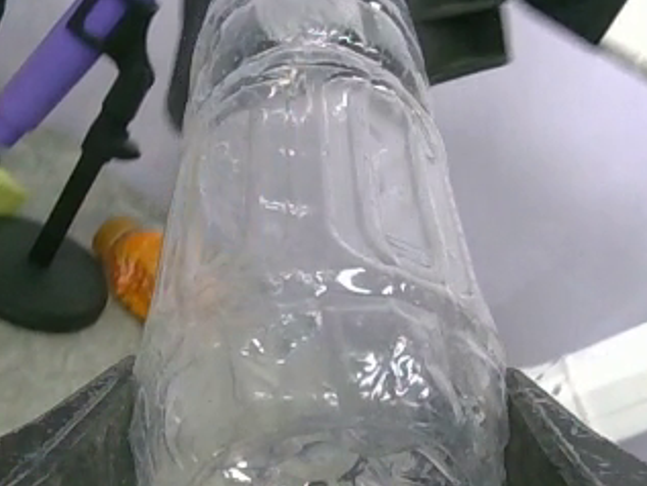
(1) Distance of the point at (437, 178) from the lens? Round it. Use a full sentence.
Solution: From where the picture was taken, the point at (437, 178) is about 6 in away.
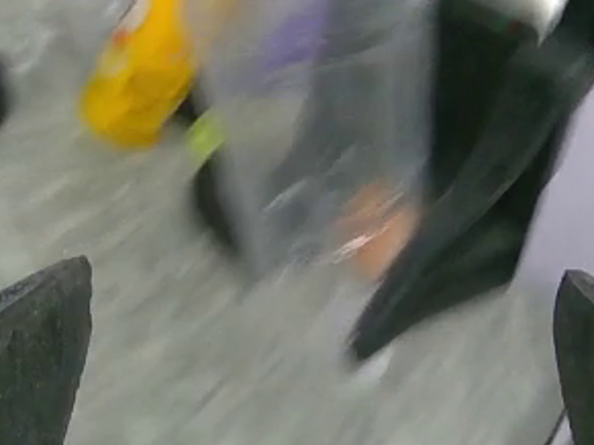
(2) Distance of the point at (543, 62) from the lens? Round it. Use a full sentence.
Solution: From where the picture was taken, the point at (543, 62) is about 10 in away.
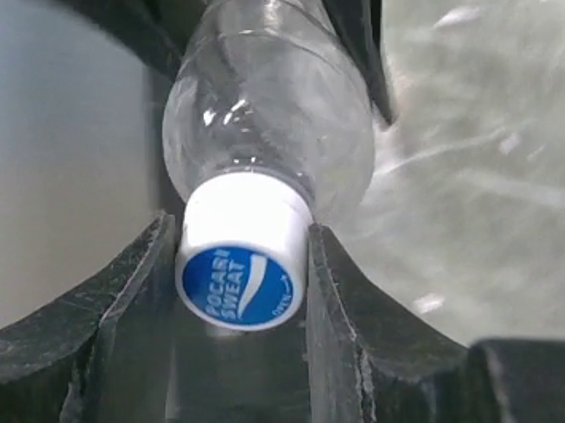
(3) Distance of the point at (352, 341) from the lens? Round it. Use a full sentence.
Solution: From where the picture was taken, the point at (352, 341) is about 3 in away.
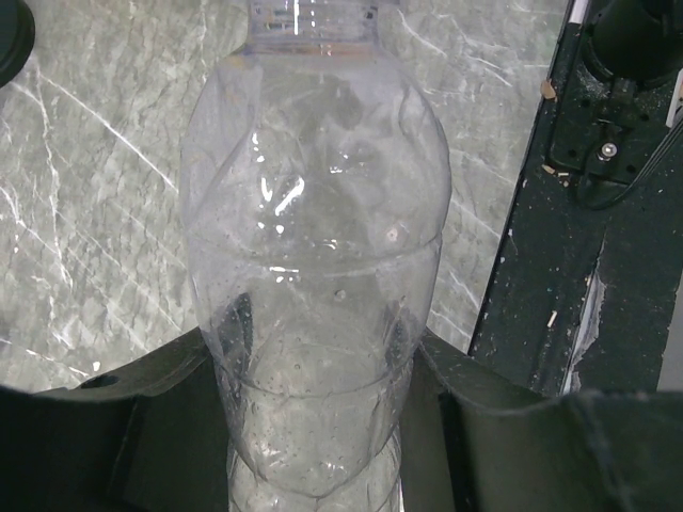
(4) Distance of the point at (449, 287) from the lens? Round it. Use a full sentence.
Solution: From where the picture was taken, the point at (449, 287) is about 12 in away.
